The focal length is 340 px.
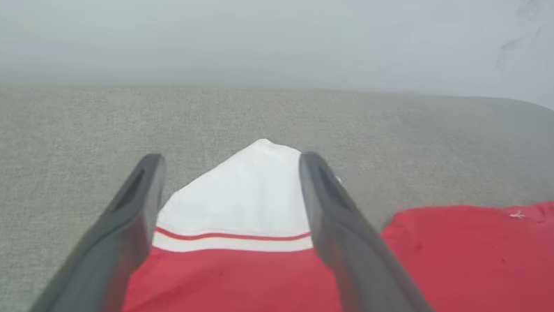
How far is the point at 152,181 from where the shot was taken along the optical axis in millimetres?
93

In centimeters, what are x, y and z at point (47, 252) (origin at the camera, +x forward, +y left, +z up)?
(22.1, 15.7, -6.6)

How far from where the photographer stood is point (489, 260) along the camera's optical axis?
30.9 centimetres

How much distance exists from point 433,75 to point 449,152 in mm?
403

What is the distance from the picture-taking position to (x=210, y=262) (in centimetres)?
23.3

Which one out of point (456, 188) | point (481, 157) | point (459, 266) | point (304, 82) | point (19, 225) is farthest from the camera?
point (304, 82)

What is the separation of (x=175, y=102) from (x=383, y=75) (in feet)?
1.603

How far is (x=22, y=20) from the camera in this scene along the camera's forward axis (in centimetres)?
46.0

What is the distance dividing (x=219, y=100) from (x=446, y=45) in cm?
53.0

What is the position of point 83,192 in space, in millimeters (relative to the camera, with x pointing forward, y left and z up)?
(260, 154, -29)

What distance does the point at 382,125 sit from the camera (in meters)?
0.427

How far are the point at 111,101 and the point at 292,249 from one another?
249mm

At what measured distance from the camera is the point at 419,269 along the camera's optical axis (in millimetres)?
283

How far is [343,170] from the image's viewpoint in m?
0.344

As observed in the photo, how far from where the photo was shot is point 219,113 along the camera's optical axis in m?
0.374

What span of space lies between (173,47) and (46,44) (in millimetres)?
200

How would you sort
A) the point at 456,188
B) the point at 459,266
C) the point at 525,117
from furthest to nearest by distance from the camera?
1. the point at 525,117
2. the point at 456,188
3. the point at 459,266

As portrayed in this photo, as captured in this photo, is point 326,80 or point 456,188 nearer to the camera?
point 456,188

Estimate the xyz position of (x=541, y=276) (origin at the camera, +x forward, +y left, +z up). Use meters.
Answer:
(0.311, -0.227, -0.104)

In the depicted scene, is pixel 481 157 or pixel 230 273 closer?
pixel 230 273

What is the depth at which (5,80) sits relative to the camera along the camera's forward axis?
52.1cm

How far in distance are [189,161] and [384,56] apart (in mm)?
514

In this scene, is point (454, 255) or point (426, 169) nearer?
point (454, 255)
